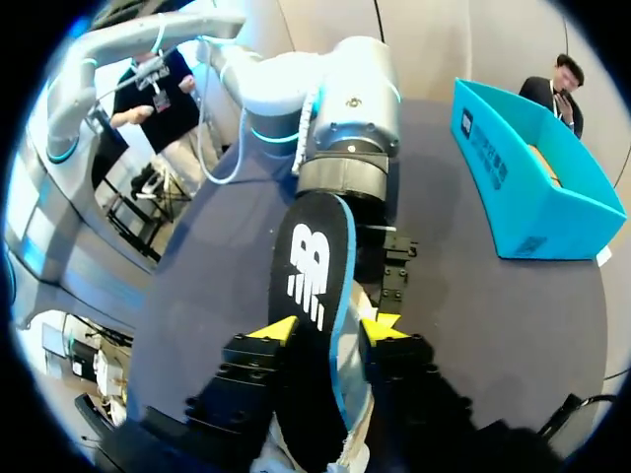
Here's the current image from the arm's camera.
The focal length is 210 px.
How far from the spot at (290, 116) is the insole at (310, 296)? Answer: The estimated distance from the spot at (290, 116) to the insole at (310, 296) is 0.22 m.
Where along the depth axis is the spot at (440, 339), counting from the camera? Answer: The estimated depth of the spot at (440, 339) from the camera is 0.19 m.
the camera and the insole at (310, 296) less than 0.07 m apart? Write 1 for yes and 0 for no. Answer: 0
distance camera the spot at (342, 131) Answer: The spot at (342, 131) has a depth from the camera of 0.18 m.
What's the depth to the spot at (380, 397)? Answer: From the viewpoint of this photo, the spot at (380, 397) is 0.06 m away.
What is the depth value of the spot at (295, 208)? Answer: Measured from the camera, the spot at (295, 208) is 0.14 m away.
